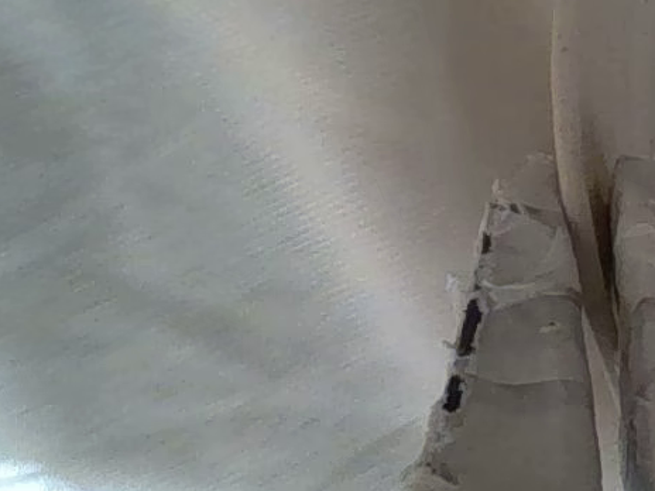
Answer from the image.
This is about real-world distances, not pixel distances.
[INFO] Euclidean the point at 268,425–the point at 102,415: 103 mm
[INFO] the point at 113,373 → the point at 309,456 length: 134 mm
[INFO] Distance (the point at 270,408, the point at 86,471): 120 mm
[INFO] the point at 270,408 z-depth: 612 mm
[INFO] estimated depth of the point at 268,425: 613 mm
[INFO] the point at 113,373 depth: 617 mm
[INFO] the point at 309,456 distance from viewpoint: 610 mm
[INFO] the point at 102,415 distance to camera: 618 mm
